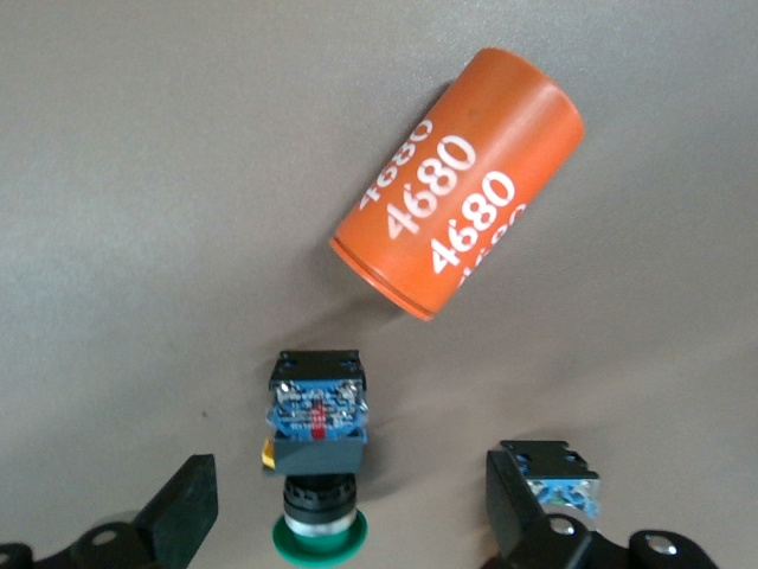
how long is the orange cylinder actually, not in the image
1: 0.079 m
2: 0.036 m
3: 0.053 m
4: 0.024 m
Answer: 1
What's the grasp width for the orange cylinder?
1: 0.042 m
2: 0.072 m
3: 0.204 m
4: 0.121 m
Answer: 1
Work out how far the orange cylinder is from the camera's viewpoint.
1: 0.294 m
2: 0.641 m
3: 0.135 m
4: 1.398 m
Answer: 3
